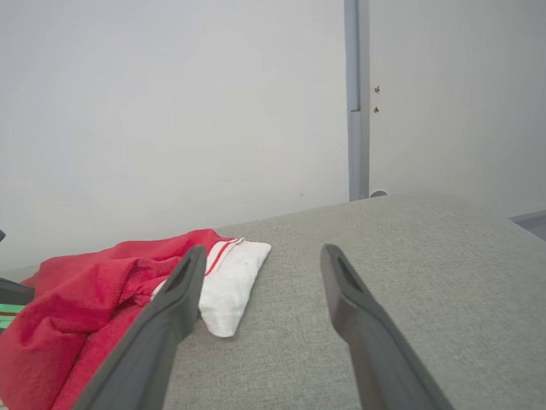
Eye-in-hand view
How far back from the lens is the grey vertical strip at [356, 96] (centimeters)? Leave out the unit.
55.7
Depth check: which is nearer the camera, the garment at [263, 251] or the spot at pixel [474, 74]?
garment at [263, 251]
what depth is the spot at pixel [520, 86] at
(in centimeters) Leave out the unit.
62.4
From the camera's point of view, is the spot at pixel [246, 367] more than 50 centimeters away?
No.
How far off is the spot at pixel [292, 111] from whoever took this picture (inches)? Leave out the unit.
19.8
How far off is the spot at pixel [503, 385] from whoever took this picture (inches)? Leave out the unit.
6.9
